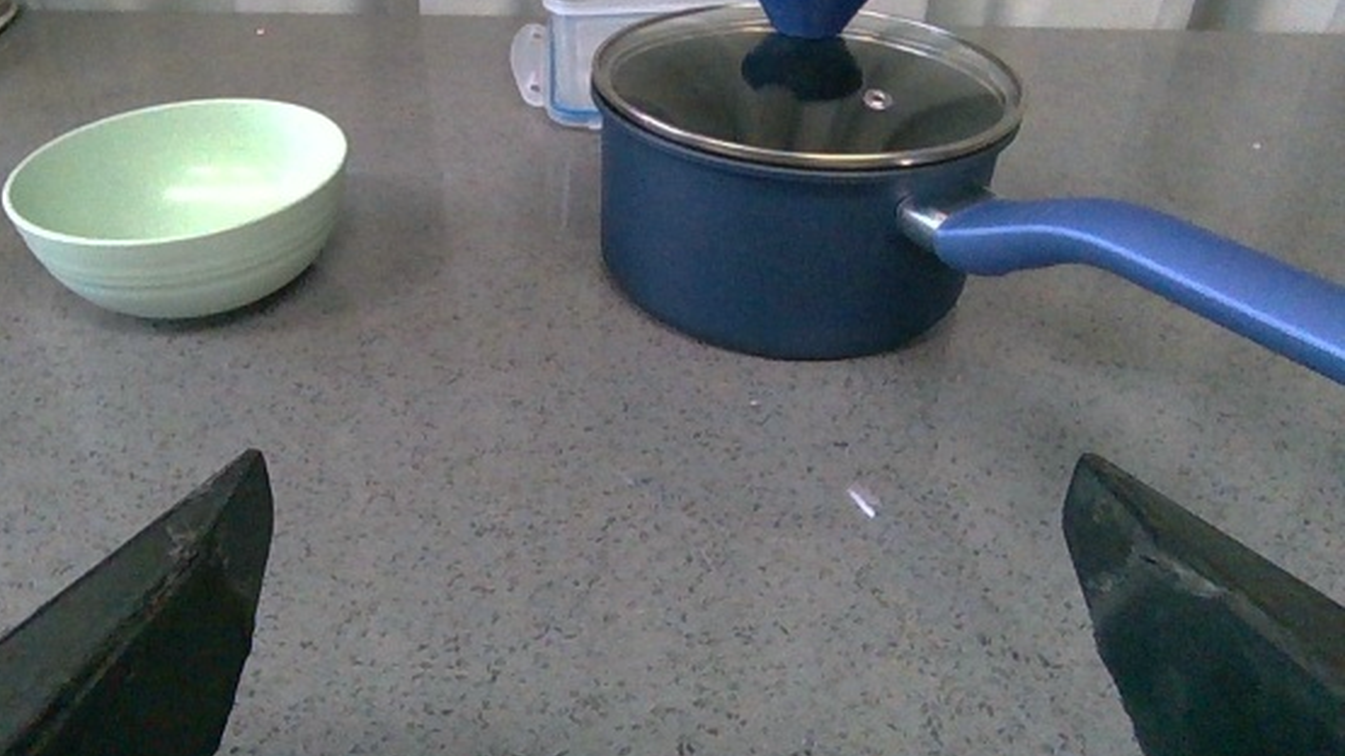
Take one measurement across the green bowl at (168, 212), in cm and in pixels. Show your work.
True size: about 12.5 cm
Edge pixels: (3, 208), (338, 208)
Size in pixels = 338 - 3 = 335 px
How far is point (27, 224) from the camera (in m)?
0.354
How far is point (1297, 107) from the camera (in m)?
0.600
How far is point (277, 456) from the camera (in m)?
0.330
